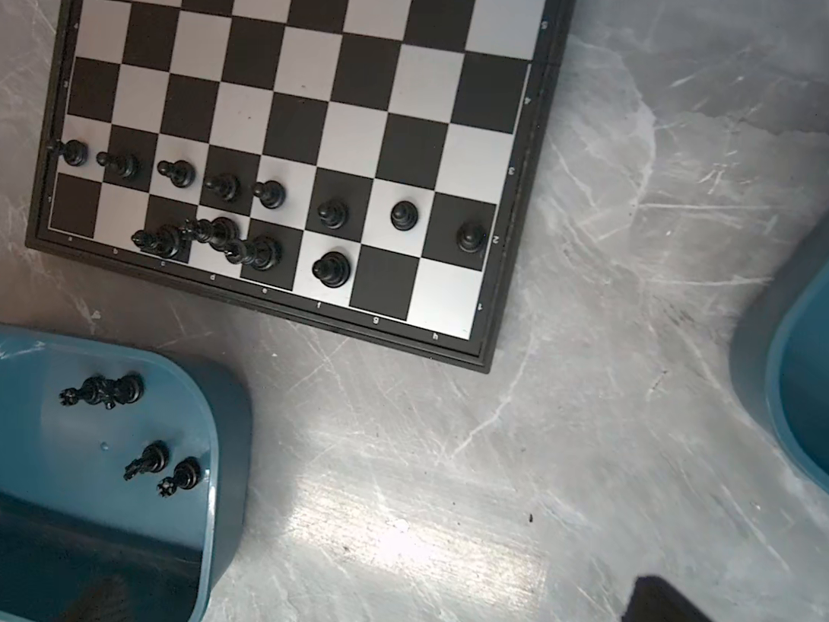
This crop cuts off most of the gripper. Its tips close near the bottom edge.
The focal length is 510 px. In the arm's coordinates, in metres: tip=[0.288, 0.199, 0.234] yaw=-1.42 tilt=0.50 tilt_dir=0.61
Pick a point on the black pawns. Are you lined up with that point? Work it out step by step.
Black pawns: at (177, 171)
Going straight down, the gripper lands at: (457, 390)
Gap right in the picture: about -0.164 m
Gap up in the picture: about 0.124 m
Picture right, in the arm's axes = (cos(yaw), sin(yaw)) = (cos(-1.42), sin(-1.42)) = (0.150, -0.989)
Picture up, in the arm's axes = (-sin(yaw), cos(yaw)) = (0.989, 0.150)
Move = gap right * picture right + gap up * picture up = -0.164 * (0.150, -0.989) + 0.124 * (0.989, 0.150) = (0.098, 0.181) m
Target = tip + move = (0.288, 0.199) + (0.098, 0.181) = (0.386, 0.380) m
Distance to move = sqrt(0.098^2 + 0.181^2) = 0.206 m
Lined up (within 0.02 m)? 0.206 >= 0.02, so no
